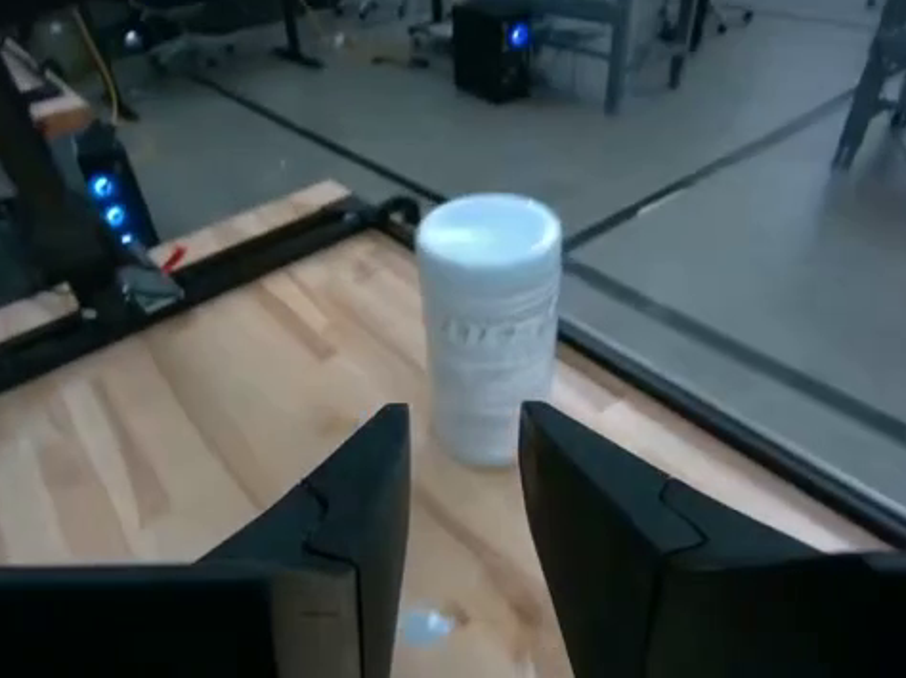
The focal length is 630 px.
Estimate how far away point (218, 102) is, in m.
4.00
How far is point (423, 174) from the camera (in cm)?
297.2
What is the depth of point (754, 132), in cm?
302.9
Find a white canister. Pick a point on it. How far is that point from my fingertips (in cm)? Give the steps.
Where the fingertips would meet: pixel (477, 434), depth ≈ 10.9 cm
White canister: pixel (490, 232), depth ≈ 45.2 cm
Forward = object depth − fingertip depth = 45.2 − 10.9 = 34.3 cm
Right of the fingertips ≈ 4.3 cm
Down from the fingertips ≈ -8.8 cm
Straight-line distance = √(forward² + right² + down²) = √(34.3² + 4.3² + (-8.8)²) = 35.7 cm
